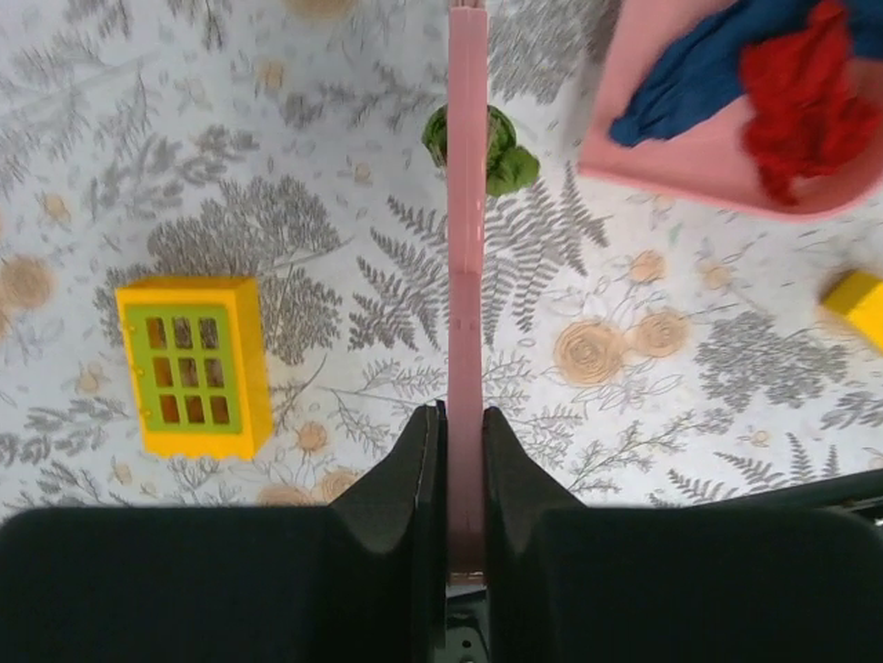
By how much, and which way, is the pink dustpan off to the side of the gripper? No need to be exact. Just about 10 cm to the right.
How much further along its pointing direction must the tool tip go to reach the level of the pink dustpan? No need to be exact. Roughly 16 cm ahead of the tips.
